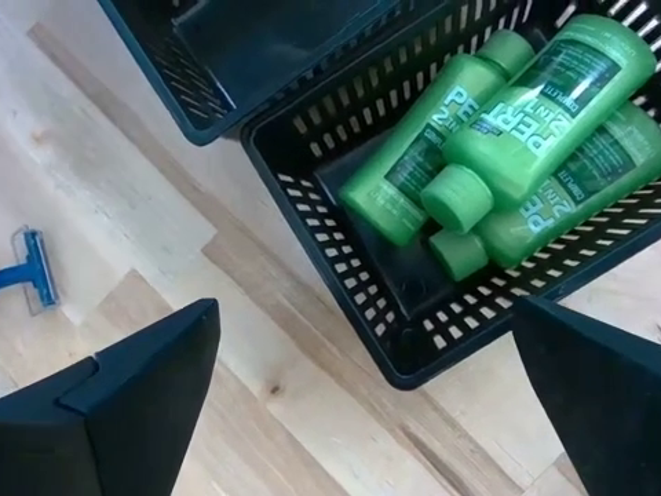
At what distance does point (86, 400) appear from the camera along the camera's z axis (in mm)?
61

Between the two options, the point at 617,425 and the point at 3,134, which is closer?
the point at 617,425

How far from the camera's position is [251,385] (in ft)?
0.708

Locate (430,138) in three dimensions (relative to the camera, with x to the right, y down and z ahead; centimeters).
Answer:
(3.9, -4.3, 17.5)

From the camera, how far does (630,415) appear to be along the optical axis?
0.236 feet

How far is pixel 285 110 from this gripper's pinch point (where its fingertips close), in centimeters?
9.4

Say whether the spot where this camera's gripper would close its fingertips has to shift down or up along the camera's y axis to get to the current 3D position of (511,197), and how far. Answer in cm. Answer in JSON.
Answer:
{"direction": "up", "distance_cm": 3.6}

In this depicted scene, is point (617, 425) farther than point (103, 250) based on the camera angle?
No

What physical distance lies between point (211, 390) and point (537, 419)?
0.496 feet

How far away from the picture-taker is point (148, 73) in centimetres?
17.5

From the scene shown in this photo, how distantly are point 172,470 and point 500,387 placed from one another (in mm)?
159

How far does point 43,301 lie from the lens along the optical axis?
227 mm

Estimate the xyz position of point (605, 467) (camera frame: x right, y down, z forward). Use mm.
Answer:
(49, 39, 78)

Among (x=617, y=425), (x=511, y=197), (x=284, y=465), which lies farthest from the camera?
(x=284, y=465)

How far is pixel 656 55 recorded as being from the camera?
0.529 feet

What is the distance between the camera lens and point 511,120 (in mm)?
154

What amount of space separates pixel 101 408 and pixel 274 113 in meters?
0.127

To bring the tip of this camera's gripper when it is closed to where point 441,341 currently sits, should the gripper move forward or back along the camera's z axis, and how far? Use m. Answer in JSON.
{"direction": "forward", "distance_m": 0.055}

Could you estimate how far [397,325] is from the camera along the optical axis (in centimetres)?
18.7

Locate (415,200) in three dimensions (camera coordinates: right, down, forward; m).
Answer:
(0.034, -0.019, 0.179)

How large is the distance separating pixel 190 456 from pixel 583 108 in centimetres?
22.5

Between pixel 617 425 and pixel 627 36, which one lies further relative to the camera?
pixel 627 36

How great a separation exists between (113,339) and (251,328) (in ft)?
0.236

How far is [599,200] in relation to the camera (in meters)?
0.170

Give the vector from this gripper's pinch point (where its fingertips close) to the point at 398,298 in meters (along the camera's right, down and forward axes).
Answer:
(0.019, 0.004, 0.096)

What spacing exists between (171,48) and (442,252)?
15.1 cm

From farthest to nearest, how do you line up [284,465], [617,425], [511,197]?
[284,465] > [511,197] > [617,425]
